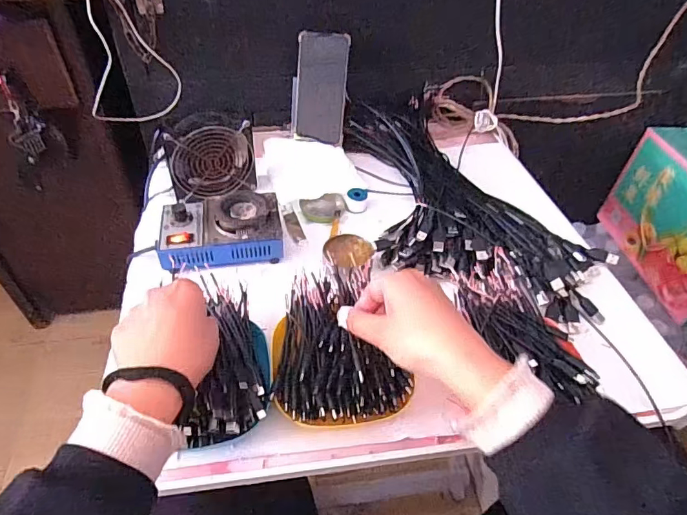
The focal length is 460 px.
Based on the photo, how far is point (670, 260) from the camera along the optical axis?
91.9 centimetres

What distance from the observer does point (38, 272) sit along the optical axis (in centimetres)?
102.1

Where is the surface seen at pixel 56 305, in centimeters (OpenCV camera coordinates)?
(-69.5, 11.7, 109.1)

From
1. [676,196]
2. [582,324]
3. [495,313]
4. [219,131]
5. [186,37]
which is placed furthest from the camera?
[676,196]

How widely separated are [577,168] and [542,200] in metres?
0.483

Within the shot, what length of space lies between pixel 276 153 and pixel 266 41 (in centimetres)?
18.3

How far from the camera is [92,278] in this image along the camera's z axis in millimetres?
1038

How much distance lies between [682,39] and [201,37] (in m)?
0.845

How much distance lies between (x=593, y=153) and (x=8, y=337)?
1.420 metres

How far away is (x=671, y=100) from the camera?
925 mm

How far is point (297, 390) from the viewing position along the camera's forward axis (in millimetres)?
420

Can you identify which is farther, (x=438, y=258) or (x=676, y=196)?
(x=676, y=196)

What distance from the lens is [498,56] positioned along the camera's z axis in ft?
2.534

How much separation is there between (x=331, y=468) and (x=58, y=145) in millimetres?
711

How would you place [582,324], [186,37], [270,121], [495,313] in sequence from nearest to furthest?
1. [495,313]
2. [582,324]
3. [186,37]
4. [270,121]

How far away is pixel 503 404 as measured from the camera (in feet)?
0.983

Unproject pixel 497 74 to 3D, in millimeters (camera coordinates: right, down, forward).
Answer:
(258, -308, 792)

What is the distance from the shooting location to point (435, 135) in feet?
2.650

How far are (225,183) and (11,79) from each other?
361 millimetres

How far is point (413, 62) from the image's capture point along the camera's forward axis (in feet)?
2.610

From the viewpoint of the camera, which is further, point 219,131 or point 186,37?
point 186,37

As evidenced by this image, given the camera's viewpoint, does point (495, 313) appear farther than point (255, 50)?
No

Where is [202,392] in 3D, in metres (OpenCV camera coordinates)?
(-0.121, 0.115, 0.392)
